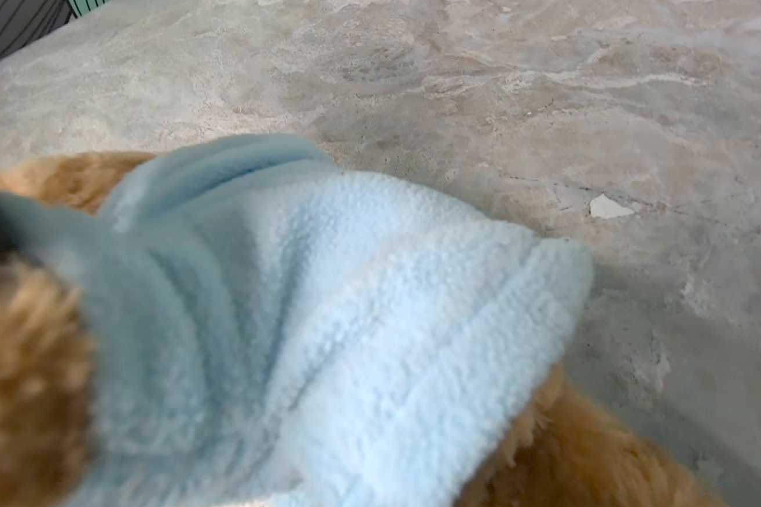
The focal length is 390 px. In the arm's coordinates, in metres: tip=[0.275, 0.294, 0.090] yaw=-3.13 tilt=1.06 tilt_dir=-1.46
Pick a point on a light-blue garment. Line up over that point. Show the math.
Light-blue garment: pixel (334, 320)
Where the gripper would land: (373, 463)
Offset right in the picture ≈ 0.000 m
Offset up in the picture ≈ 0.018 m
Picture right, in the arm's axes = (cos(yaw), sin(yaw)) = (cos(-3.13), sin(-3.13)) = (-1.000, -0.012)
Picture up, in the arm's axes = (-sin(yaw), cos(yaw)) = (0.012, -1.000)
Move = offset right × picture right + offset up × picture up = 0.000 × (-1.000, -0.012) + 0.018 × (0.012, -1.000) = (0.000, -0.018) m
Target = tip + move = (0.275, 0.294) + (0.000, -0.018) = (0.275, 0.276) m
Length of the move = √(0.000² + (-0.018)²) = 0.018 m
Lined up to begin with (within 0.02 m)? 0.018 < 0.02, so yes
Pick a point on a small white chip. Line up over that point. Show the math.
Small white chip: pixel (609, 206)
Where the gripper would land: (373, 463)
Offset right in the picture ≈ 0.116 m
Offset up in the picture ≈ 0.122 m
Picture right, in the arm's axes = (cos(yaw), sin(yaw)) = (cos(-3.13), sin(-3.13)) = (-1.000, -0.012)
Picture up, in the arm's axes = (-sin(yaw), cos(yaw)) = (0.012, -1.000)
Move = offset right × picture right + offset up × picture up = 0.116 × (-1.000, -0.012) + 0.122 × (0.012, -1.000) = (-0.115, -0.123) m
Target = tip + move = (0.275, 0.294) + (-0.115, -0.123) = (0.160, 0.171) m
Length of the move = √((-0.115)² + (-0.123)²) = 0.168 m
Lined up to begin with (within 0.02 m)? 0.168 ≥ 0.02, so no
